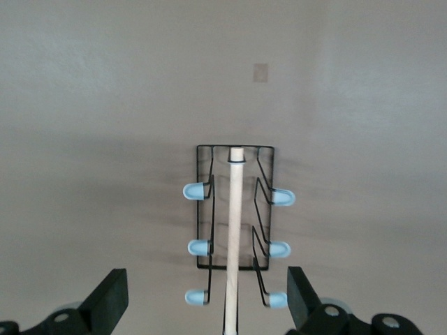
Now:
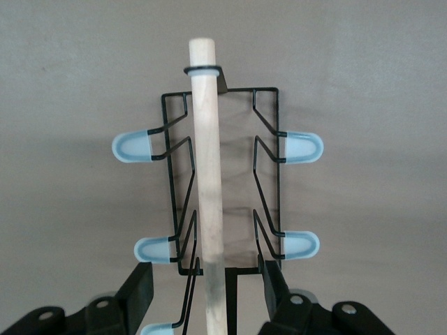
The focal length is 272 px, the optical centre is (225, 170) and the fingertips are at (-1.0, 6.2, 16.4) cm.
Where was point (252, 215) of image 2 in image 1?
[251, 229]
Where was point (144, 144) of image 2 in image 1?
[200, 190]
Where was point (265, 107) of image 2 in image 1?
[264, 157]
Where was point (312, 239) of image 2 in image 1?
[286, 247]
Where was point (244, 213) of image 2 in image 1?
[245, 227]
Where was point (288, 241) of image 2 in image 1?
[272, 247]
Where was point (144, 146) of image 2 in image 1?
[200, 191]
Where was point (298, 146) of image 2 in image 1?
[281, 196]
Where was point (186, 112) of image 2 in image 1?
[212, 159]
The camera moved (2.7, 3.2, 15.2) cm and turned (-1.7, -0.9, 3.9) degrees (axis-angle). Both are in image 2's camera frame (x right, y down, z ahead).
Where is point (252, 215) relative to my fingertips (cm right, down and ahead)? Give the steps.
In image 1: (251, 229)
Lens distortion: small
Corrected for the turn = (251, 229) rotated by (1.7, 0.9, -3.9) degrees = (259, 219)
Parallax in x = 259 - 252 = 7 px, too small to triangulate
Depth by eye ≈ 33.9 cm
Right of the camera = (x - centre x) * depth / focal length = (252 - 225) * 33.9 / 272 = 3.4 cm
Down from the camera = (y - centre y) * depth / focal length = (215 - 170) * 33.9 / 272 = 5.6 cm
From the fingertips = (right, down, depth) - fingertips = (3.4, 5.6, 33.9) - (-1.0, 6.2, 16.4) = (4.4, -0.6, 17.5) cm
Is that point where the fingertips would close? no
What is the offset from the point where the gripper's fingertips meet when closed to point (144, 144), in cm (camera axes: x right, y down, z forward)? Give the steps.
In image 1: (200, 190)
Lens distortion: small
Corrected for the turn = (200, 190) rotated by (1.7, 0.9, -3.9) degrees = (205, 183)
Parallax in x = 205 - 144 = 61 px
Pixels from centre = 205 - 225 = -20 px
Depth = (focal length * move right - pixels from centre * move ahead) / parallax = (272 * 2.7 - (-20) * 15.2) / 61 = (734.4 - (-304)) / 61 = 1038.4 / 61 = 17.0 cm
Right of the camera = (x - centre x) * depth / focal length = (144 - 225) * 17.0 / 272 = -5.1 cm
Down from the camera = (y - centre y) * depth / focal length = (144 - 170) * 17.0 / 272 = -1.6 cm
From the fingertips = (right, down, depth) - fingertips = (-5.1, -1.6, 17.0) - (-1.0, 6.2, 16.4) = (-4.1, -7.8, 0.6) cm
Is that point where the fingertips would close? no
